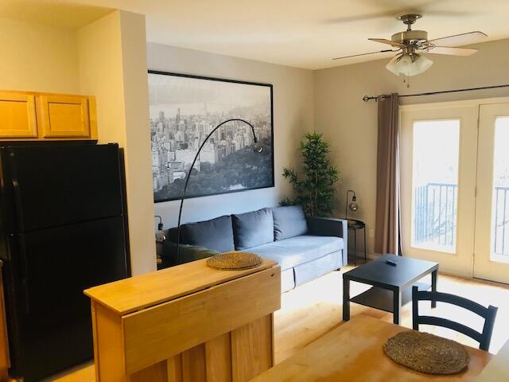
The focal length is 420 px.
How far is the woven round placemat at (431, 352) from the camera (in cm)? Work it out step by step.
Endpoints: (384, 343), (468, 364)
True span ≈ 32.4 cm
Apparent span = √((468 − 384)² + (364 − 343)²) = 87 px
Distance = focal length × true span ÷ apparent span = 420 × 32.4 ÷ 87 = 156.4 cm
